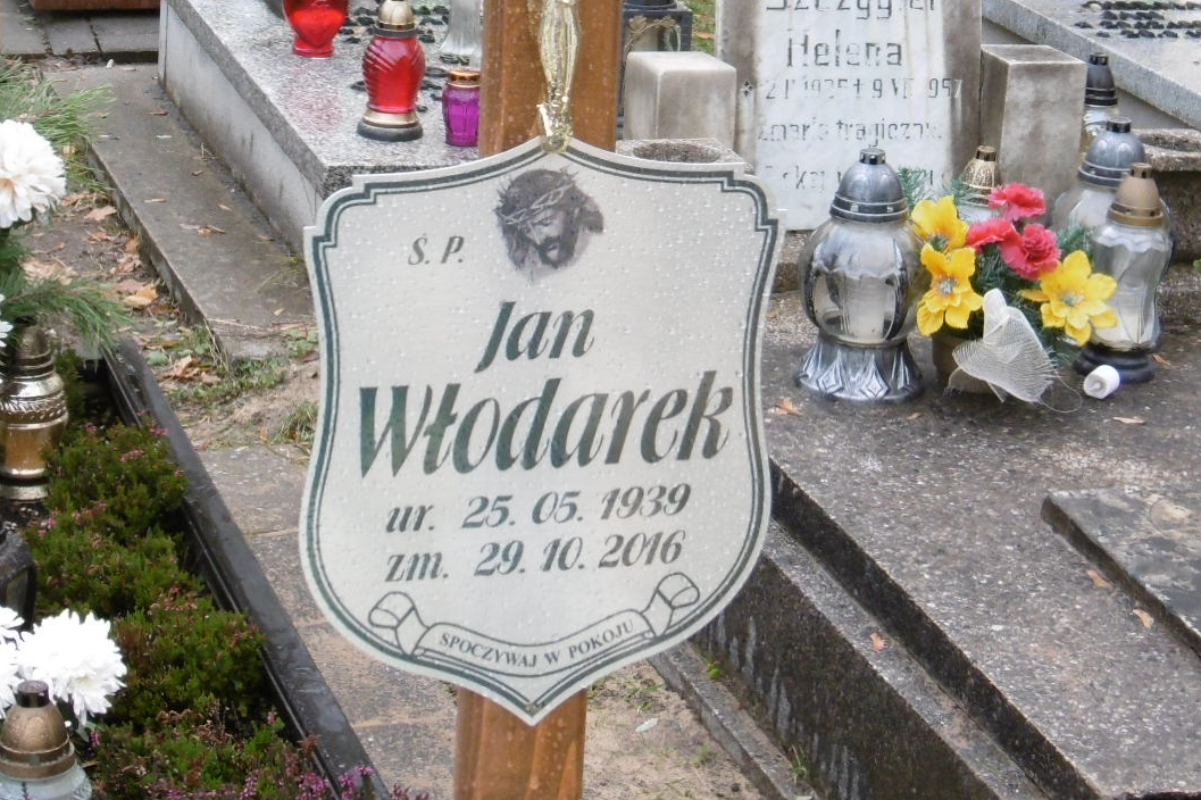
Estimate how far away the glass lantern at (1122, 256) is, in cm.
451.3
